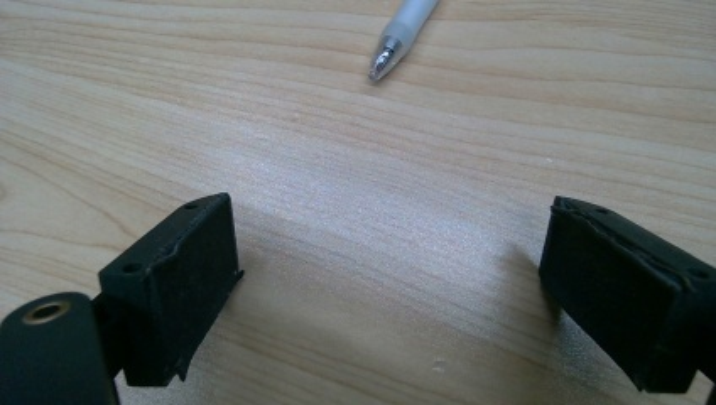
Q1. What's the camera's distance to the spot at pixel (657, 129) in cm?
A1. Roughly 12.2 cm from the viewpoint.

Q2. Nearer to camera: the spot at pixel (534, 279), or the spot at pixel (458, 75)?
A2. The spot at pixel (534, 279), it seems.

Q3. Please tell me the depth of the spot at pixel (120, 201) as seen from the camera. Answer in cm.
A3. The spot at pixel (120, 201) sits about 10.9 cm away.

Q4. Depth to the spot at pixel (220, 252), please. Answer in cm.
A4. Estimated at 8.2 cm.

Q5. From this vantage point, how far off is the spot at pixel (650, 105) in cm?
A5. Looks like 12.7 cm.

